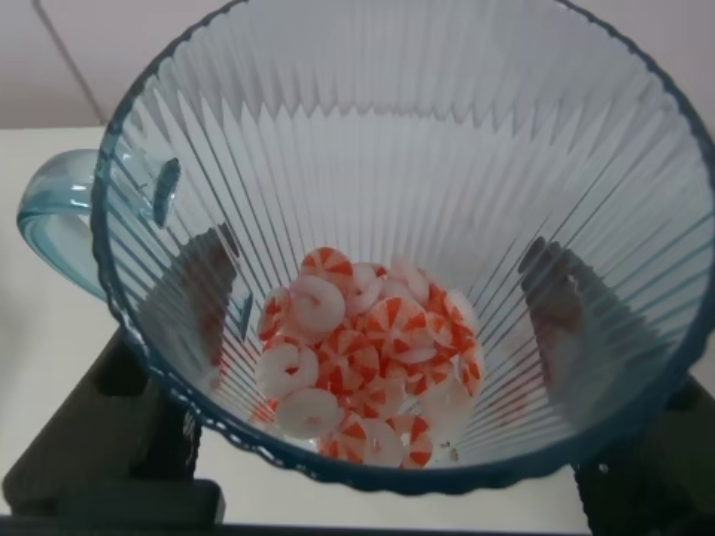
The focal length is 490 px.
Question: Please give distance of the point at <206, 471> from the point at <63, 106>. Use cm.
Answer: Around 27.0 centimeters, point to point.

Question: Is the point at <60, 110> set back farther from the camera than the point at <702, 97>? Answer yes or no.
Answer: Yes.

Question: If I'm looking through this camera, how far away is the point at <702, 70>? Use cm.
Answer: Close to 25.4 centimeters.

Question: Of the point at <2, 378> and the point at <82, 54>, which one is farther from the camera?
Answer: It would be the point at <82, 54>.

Question: How far into the scene is the point at <206, 471>, counting from the camera? Use cm.
Answer: Around 18.9 centimeters.

